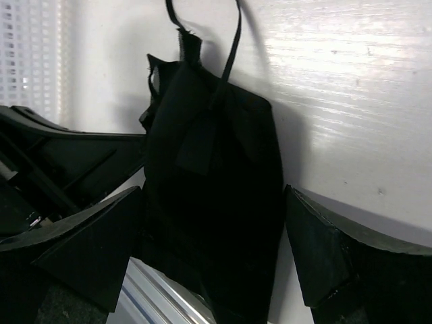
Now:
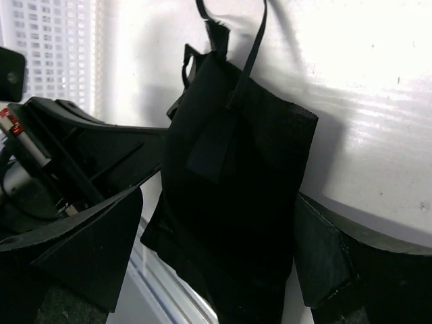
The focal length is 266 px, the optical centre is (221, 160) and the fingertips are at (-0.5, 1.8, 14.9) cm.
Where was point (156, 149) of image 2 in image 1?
[129, 155]
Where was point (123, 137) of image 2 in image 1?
[93, 144]
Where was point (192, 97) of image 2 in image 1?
[172, 101]
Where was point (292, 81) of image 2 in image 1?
[263, 83]
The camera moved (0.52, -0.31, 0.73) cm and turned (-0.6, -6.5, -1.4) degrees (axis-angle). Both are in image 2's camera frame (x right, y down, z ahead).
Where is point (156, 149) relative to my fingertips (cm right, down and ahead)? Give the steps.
Match in image 1: (129, 155)
Lens distortion: small
Corrected for the turn = (129, 155) rotated by (0.6, 6.5, 1.4) degrees = (162, 151)
Shift in x = 162 - 156 = 6 px, too small to triangulate
Depth by eye ≈ 20.8 cm
Right of the camera = (x - centre x) · depth / focal length = (156 - 221) · 20.8 / 266 = -5.1 cm
Down from the camera = (y - centre y) · depth / focal length = (149 - 160) · 20.8 / 266 = -0.9 cm
From the fingertips = (right, down, depth) - fingertips = (-5.1, -0.9, 20.8) - (-0.5, 1.8, 14.9) = (-4.6, -2.7, 5.9) cm
Would the fingertips close on that exact spot? no
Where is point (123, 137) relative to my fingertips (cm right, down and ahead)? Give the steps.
Match in image 1: (93, 144)
Lens distortion: small
Corrected for the turn = (93, 144) rotated by (0.6, 6.5, 1.4) degrees = (129, 139)
Shift in x = 129 - 123 = 6 px, too small to triangulate
Depth by eye ≈ 20.8 cm
Right of the camera = (x - centre x) · depth / focal length = (123 - 221) · 20.8 / 266 = -7.7 cm
Down from the camera = (y - centre y) · depth / focal length = (137 - 160) · 20.8 / 266 = -1.8 cm
From the fingertips = (right, down, depth) - fingertips = (-7.7, -1.8, 20.8) - (-0.5, 1.8, 14.9) = (-7.2, -3.6, 5.9) cm
Would the fingertips close on that exact spot? no
